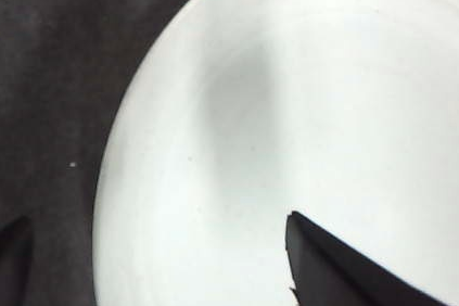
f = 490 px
Looking at the image, how far left or right of the fingertips is the white plate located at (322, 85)? Round it.
Approximately 6 cm right.
Along the gripper's pointing direction, how far is the fingertip plane from the white plate? Round it.
8 cm from the fingertips.
